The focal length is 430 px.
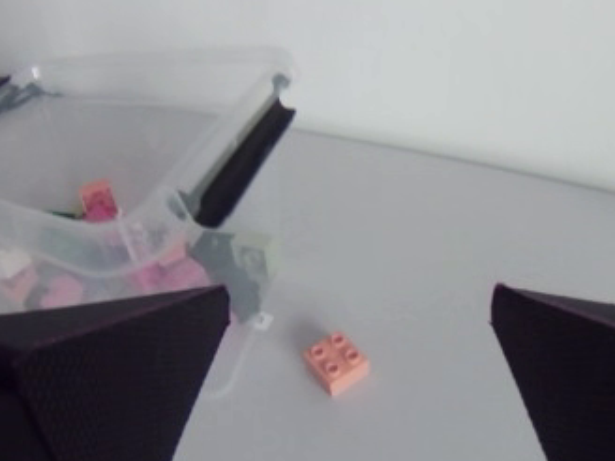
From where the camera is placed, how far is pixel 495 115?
0.42 m

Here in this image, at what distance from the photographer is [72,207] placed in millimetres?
399

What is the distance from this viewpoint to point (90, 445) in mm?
57

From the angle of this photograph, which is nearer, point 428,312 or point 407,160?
point 428,312

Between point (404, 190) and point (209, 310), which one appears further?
point (404, 190)

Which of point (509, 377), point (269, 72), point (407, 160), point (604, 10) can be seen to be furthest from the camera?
point (407, 160)

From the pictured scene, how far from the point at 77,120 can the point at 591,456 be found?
1.367ft

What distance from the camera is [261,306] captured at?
13.05 inches

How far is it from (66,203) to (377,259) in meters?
0.32

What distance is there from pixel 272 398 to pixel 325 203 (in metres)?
0.21

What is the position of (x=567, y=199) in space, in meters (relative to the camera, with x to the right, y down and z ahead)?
(0.272, -0.028, 0.390)

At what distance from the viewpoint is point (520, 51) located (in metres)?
0.36

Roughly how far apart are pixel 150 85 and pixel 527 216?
361mm

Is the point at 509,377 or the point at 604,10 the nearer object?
the point at 509,377

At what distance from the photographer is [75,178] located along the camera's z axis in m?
0.39

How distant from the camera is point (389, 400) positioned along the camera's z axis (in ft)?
0.87

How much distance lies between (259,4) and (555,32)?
0.34 meters

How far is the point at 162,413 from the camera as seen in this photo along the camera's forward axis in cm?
8.0

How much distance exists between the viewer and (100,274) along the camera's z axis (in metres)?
0.14

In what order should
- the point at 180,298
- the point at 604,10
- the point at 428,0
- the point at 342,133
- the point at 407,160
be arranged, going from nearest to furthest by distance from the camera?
the point at 180,298 → the point at 604,10 → the point at 428,0 → the point at 407,160 → the point at 342,133

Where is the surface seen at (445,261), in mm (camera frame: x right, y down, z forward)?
(116, 28, 350)

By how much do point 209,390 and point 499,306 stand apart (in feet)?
0.77

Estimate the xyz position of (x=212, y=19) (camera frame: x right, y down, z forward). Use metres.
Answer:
(-0.131, -0.269, 0.499)
